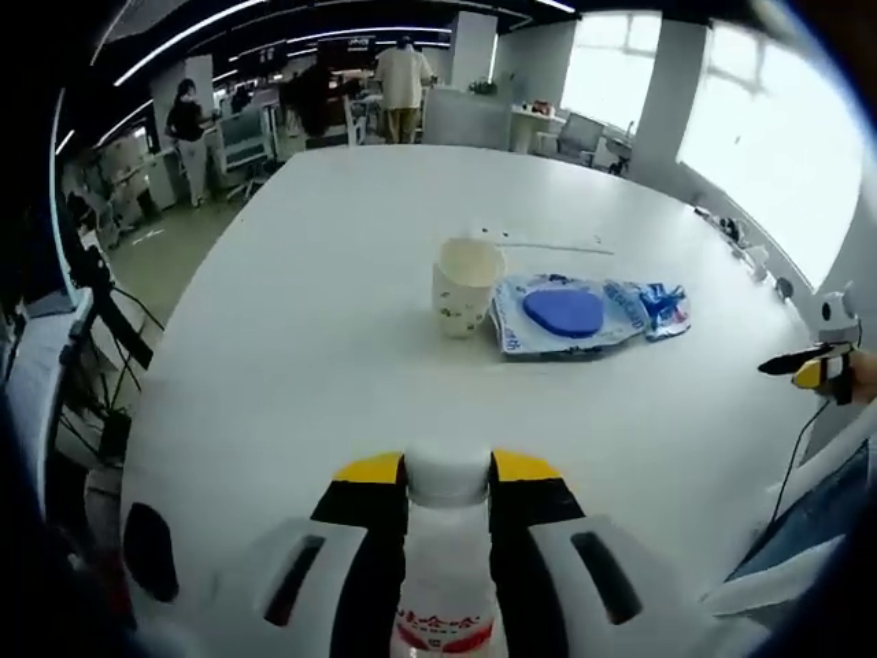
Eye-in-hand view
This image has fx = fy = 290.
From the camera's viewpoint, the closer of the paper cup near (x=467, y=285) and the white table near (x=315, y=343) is the paper cup.
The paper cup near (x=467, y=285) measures 5.3 cm across.
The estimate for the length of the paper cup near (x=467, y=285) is 9.8 cm.
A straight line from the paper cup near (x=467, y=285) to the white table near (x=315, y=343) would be 16.3 cm long.
